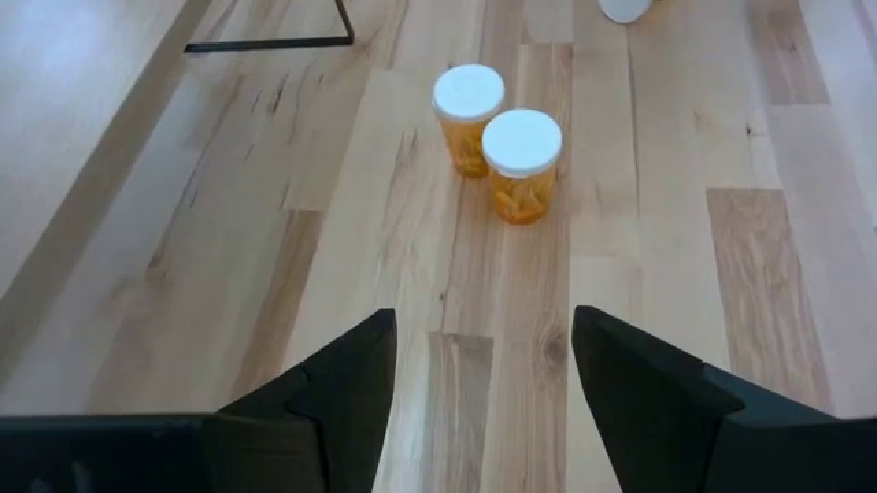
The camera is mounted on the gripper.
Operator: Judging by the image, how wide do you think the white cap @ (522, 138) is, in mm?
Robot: 44
